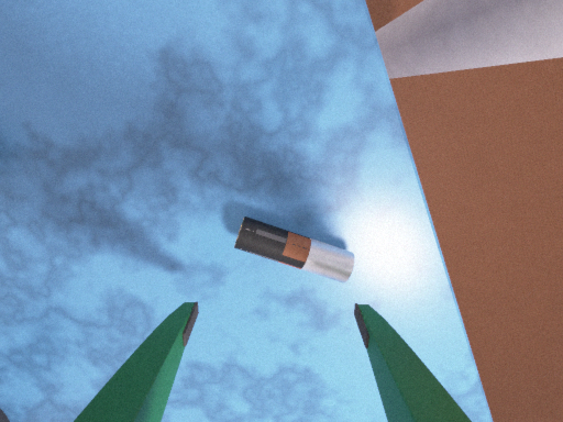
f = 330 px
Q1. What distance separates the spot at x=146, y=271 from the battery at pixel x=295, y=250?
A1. 94 mm

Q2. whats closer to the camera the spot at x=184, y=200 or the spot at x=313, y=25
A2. The spot at x=313, y=25

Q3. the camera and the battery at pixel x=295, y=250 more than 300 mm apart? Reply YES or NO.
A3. NO

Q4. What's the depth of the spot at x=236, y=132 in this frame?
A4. 169 mm

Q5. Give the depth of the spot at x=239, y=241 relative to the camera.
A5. 170 mm

